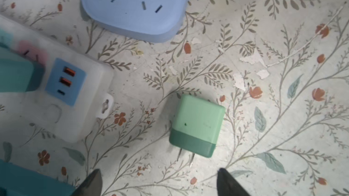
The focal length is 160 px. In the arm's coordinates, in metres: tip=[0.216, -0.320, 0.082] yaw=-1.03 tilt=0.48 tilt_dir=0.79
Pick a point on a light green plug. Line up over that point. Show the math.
Light green plug: pixel (197, 125)
Going straight down, the gripper lands at: (166, 139)
Error right in the image ~ 0.030 m
Error up in the image ~ 0.021 m
Image right, in the arm's axes = (cos(yaw), sin(yaw)) = (cos(-1.03), sin(-1.03)) = (0.515, -0.857)
Image up, in the arm's axes = (-sin(yaw), cos(yaw)) = (0.857, 0.515)
Move = error right * image right + error up * image up = 0.030 * (0.515, -0.857) + 0.021 * (0.857, 0.515) = (0.033, -0.015) m
New position = tip + move = (0.216, -0.320) + (0.033, -0.015) = (0.249, -0.335) m
Distance to move = sqrt(0.033**2 + (-0.015)**2) = 0.036 m
Lined up before the move (within 0.02 m)? 0.036 >= 0.02, so no
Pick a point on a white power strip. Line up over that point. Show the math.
White power strip: pixel (70, 93)
Going straight down, the gripper lands at: (166, 139)
Error right in the image ~ -0.088 m
Error up in the image ~ 0.047 m
Image right, in the arm's axes = (cos(yaw), sin(yaw)) = (cos(-1.03), sin(-1.03)) = (0.515, -0.857)
Image up, in the arm's axes = (-sin(yaw), cos(yaw)) = (0.857, 0.515)
Move = error right * image right + error up * image up = -0.088 * (0.515, -0.857) + 0.047 * (0.857, 0.515) = (-0.005, 0.100) m
New position = tip + move = (0.216, -0.320) + (-0.005, 0.100) = (0.211, -0.220) m
Distance to move = sqrt((-0.005)**2 + 0.100**2) = 0.100 m
Lined up before the move (within 0.02 m)? 0.100 >= 0.02, so no
